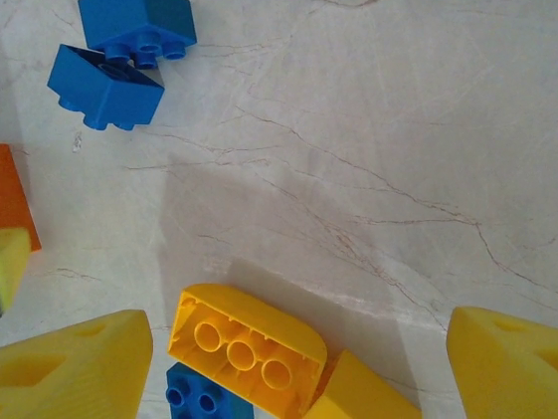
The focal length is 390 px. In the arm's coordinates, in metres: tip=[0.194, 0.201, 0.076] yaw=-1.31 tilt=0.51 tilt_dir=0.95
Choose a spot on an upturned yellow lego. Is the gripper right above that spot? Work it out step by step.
Upturned yellow lego: pixel (246, 350)
Where the gripper would land: (354, 258)
Error right in the picture ≈ -0.040 m
Error up in the picture ≈ -0.038 m
Picture right, in the arm's axes = (cos(yaw), sin(yaw)) = (cos(-1.31), sin(-1.31)) = (0.258, -0.966)
Picture up, in the arm's axes = (-sin(yaw), cos(yaw)) = (0.966, 0.258)
Move = error right × picture right + error up × picture up = -0.040 × (0.258, -0.966) + (-0.038) × (0.966, 0.258) = (-0.047, 0.029) m
New position = tip + move = (0.194, 0.201) + (-0.047, 0.029) = (0.147, 0.230) m
Distance to move = √((-0.047)² + 0.029²) = 0.055 m
Lined up (within 0.02 m)? 0.055 ≥ 0.02, so no
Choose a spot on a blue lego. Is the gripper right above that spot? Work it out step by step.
Blue lego: pixel (202, 396)
Where the gripper would land: (354, 258)
Error right in the picture ≈ -0.059 m
Error up in the picture ≈ -0.059 m
Picture right, in the arm's axes = (cos(yaw), sin(yaw)) = (cos(-1.31), sin(-1.31)) = (0.258, -0.966)
Picture up, in the arm's axes = (-sin(yaw), cos(yaw)) = (0.966, 0.258)
Move = error right × picture right + error up × picture up = -0.059 × (0.258, -0.966) + (-0.059) × (0.966, 0.258) = (-0.072, 0.042) m
New position = tip + move = (0.194, 0.201) + (-0.072, 0.042) = (0.122, 0.243) m
Distance to move = √((-0.072)² + 0.042²) = 0.083 m
Lined up (within 0.02 m)? 0.083 ≥ 0.02, so no
